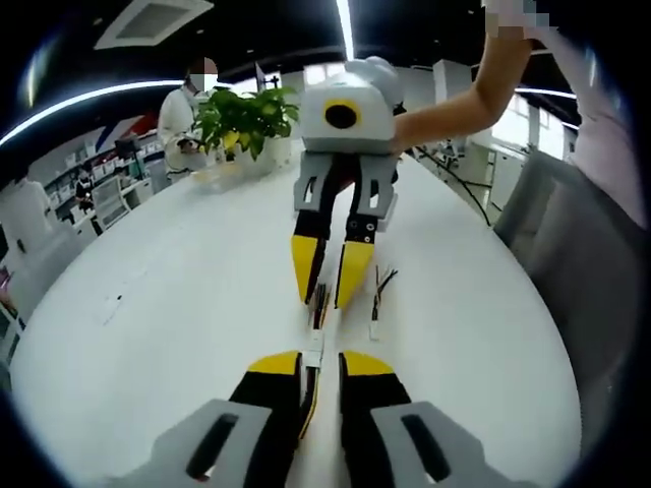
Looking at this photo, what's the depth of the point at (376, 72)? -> 12.6 centimetres or so.
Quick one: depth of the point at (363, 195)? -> It's roughly 16.5 centimetres from the lens.
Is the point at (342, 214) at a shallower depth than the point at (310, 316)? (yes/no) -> no
